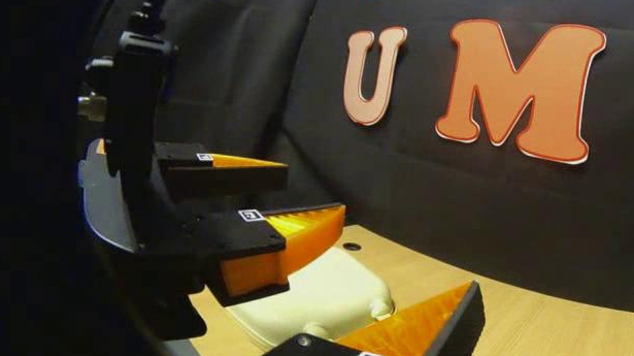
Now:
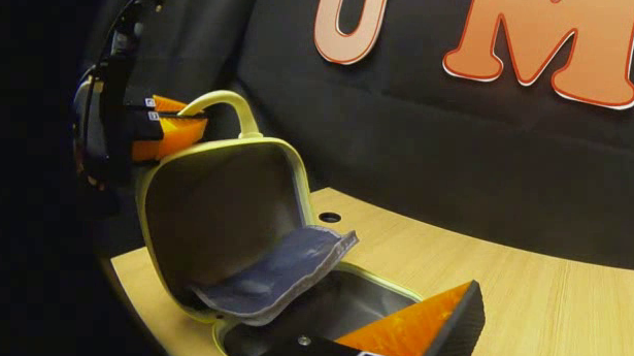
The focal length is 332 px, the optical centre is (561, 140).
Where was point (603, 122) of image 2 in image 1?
[563, 175]
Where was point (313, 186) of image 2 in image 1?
[344, 222]
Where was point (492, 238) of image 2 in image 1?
[483, 274]
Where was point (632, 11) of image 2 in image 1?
[579, 75]
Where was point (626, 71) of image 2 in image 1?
[577, 130]
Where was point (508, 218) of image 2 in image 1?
[494, 257]
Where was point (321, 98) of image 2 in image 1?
[349, 151]
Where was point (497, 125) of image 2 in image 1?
[479, 178]
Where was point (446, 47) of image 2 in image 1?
[438, 114]
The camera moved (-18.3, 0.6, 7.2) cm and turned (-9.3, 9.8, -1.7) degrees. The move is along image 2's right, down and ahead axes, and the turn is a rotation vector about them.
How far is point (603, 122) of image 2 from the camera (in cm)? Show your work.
Same point in image 1: (563, 175)
Lens distortion: small
Without the rotation = (563, 175) rotated by (9.3, -9.8, 1.7) degrees = (505, 120)
Parallax in x = 505 - 603 = -98 px
Pixels from centre = 505 - 561 = -56 px
Depth = (focal length × move right - pixels from centre × move ahead) / parallax = (332 × (-18.3) - (-56) × 7.2) / (-98) = (-6075.6 - (-403.2)) / (-98) = -5672.4 / (-98) = 57.9 cm
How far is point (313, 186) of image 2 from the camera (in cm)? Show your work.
Same point in image 1: (344, 222)
Lens distortion: too large to triangulate
Depth ≈ 72.3 cm
